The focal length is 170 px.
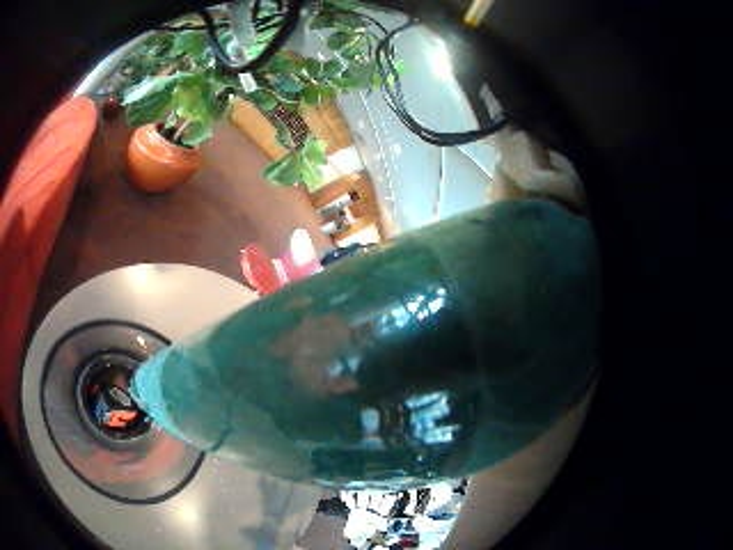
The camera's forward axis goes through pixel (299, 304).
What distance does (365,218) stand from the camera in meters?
5.900

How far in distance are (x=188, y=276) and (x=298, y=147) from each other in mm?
1675

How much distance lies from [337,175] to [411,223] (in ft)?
11.496

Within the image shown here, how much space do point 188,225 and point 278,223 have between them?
78.91 inches

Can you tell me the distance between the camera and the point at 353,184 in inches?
219.77

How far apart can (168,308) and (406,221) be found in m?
5.702

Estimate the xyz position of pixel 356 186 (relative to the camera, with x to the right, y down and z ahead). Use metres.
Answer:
(2.217, -4.578, 5.605)

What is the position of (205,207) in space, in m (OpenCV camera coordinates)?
(-1.016, -1.061, 1.556)

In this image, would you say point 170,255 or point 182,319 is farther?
point 170,255

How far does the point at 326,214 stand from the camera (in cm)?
632.3

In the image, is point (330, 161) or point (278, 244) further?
point (330, 161)

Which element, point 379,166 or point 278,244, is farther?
point 379,166

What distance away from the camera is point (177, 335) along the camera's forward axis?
0.317m

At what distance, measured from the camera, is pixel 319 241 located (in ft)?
16.382

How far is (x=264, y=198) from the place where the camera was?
295.9cm

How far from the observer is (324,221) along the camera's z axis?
647.3 centimetres

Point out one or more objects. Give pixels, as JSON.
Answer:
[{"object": "table", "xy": [104, 310]}]

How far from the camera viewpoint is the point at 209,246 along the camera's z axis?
4.794ft
